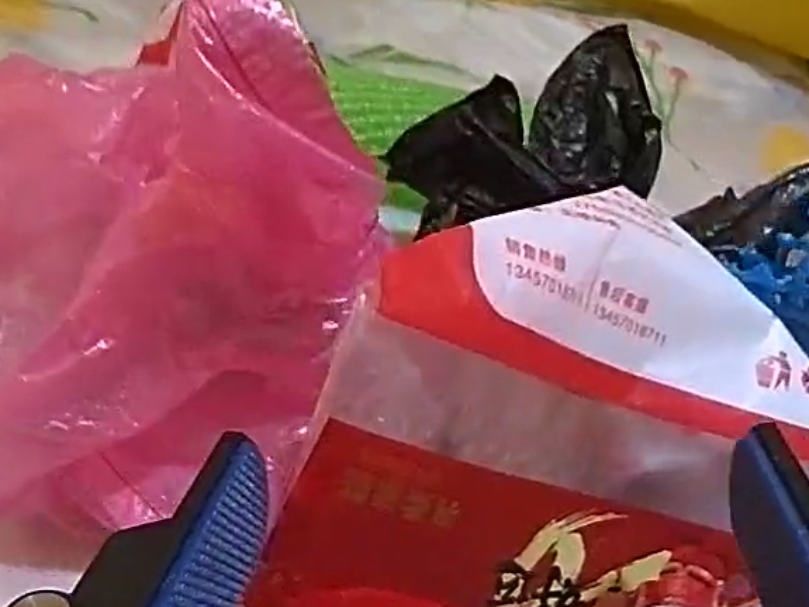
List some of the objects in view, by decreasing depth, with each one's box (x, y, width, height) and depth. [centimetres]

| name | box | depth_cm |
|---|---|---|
| green mesh cloth | [324, 58, 140, 155] | 30.3 |
| black plastic bag | [384, 24, 279, 213] | 26.7 |

